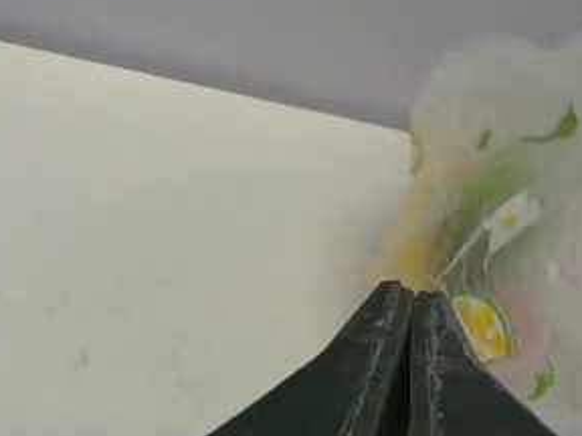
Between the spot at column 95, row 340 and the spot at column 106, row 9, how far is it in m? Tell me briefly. Estimated: 0.279 metres.
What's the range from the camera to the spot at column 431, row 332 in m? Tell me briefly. About 0.116 metres from the camera.
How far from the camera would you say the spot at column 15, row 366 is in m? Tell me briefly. Somewhere near 0.606 metres.
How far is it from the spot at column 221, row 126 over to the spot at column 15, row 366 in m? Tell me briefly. Just about 0.279 metres.
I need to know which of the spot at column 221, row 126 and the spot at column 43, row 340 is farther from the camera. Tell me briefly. Looks like the spot at column 221, row 126.
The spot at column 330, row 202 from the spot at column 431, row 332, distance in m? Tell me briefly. roughly 0.656 metres
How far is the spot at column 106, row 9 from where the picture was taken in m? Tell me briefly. Estimated at 0.746 metres.
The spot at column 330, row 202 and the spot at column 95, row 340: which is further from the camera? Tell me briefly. The spot at column 330, row 202 is deeper.
